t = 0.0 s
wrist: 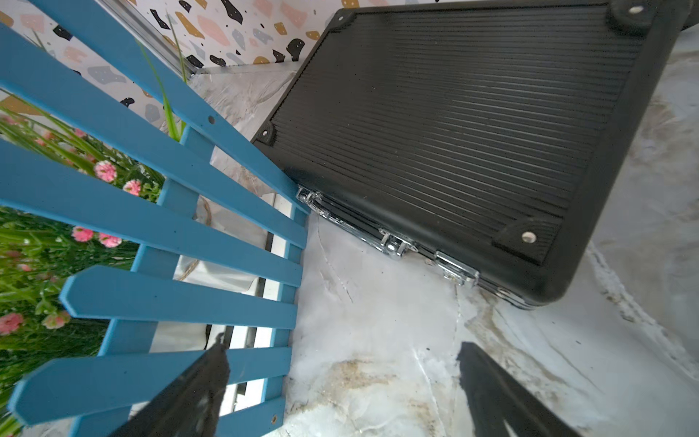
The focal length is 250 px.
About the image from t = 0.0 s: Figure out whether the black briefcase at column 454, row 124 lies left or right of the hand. Pretty sure it's right.
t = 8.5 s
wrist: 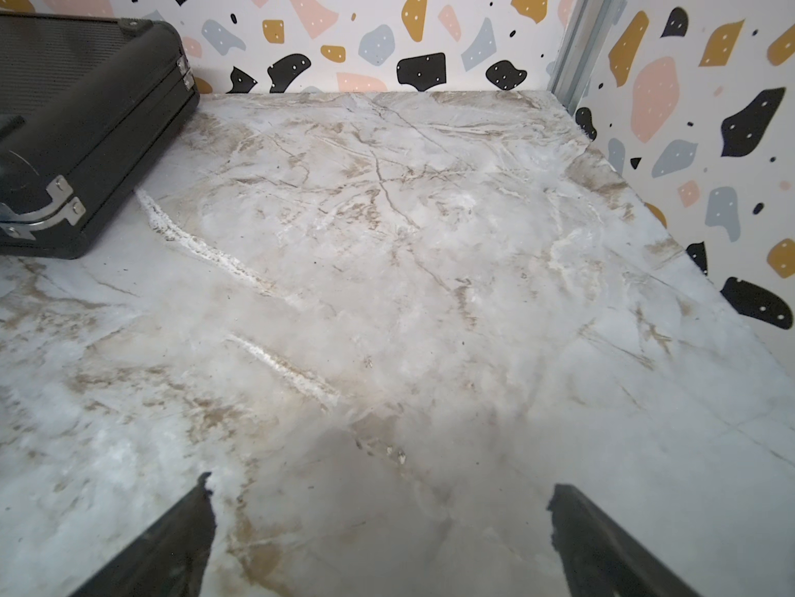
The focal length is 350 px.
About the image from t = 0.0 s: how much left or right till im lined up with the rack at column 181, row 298 Looks like 0.098 m to the left.
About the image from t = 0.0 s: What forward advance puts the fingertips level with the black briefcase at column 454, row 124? Approx. 0.126 m.
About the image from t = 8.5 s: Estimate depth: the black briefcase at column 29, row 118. Approximately 0.185 m.
